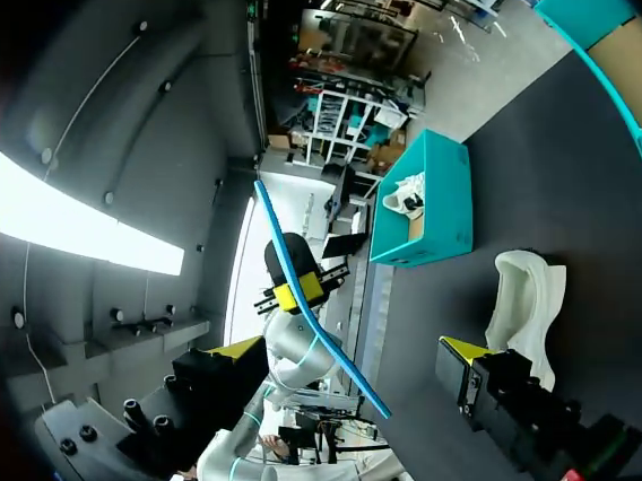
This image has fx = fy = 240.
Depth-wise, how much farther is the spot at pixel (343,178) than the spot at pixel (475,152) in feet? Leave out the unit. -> 10.5
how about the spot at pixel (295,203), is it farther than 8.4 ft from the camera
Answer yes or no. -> yes
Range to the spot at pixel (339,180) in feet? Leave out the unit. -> 14.2
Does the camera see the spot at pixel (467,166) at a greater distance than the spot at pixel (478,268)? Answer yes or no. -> yes
